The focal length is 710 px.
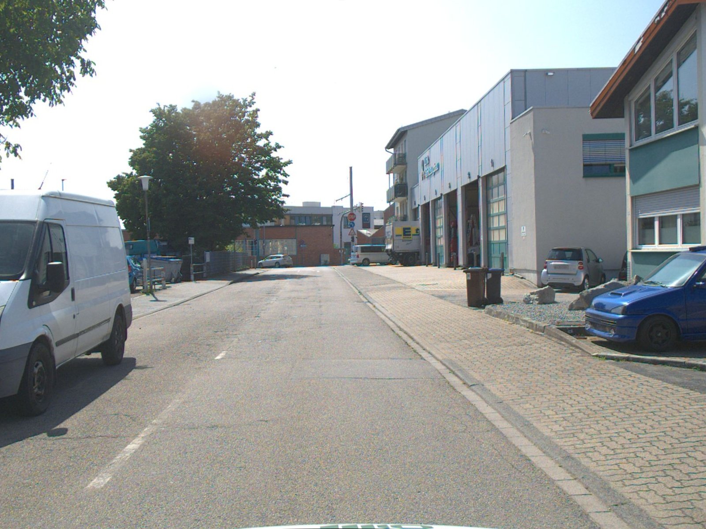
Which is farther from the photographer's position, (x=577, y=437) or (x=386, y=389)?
(x=386, y=389)

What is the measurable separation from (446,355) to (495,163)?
25018 millimetres

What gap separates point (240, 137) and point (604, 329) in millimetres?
45106

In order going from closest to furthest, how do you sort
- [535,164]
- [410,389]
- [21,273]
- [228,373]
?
[21,273] → [410,389] → [228,373] → [535,164]

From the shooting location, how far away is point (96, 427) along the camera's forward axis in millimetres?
6537

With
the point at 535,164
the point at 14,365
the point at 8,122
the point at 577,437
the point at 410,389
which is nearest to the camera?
the point at 577,437

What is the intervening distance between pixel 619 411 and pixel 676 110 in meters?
15.7

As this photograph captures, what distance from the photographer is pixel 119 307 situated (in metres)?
10.1

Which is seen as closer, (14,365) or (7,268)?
(14,365)

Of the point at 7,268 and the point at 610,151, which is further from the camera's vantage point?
the point at 610,151

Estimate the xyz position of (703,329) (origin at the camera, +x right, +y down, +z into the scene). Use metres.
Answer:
(4.86, 0.85, 10.01)

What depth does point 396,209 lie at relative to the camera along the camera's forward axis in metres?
74.8

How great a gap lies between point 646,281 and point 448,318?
523 cm

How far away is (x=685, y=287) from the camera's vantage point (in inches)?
394

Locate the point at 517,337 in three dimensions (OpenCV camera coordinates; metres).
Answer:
(2.73, 1.15, 11.91)

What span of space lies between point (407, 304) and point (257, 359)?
31.8ft

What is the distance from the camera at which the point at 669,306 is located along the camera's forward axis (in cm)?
996

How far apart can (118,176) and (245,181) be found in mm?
9191

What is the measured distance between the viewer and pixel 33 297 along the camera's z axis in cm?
695

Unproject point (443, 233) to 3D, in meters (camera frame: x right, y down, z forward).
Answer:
(6.20, -2.04, 48.87)

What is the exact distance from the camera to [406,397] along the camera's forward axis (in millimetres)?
7629

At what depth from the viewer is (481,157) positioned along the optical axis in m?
37.1

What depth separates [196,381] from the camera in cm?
864
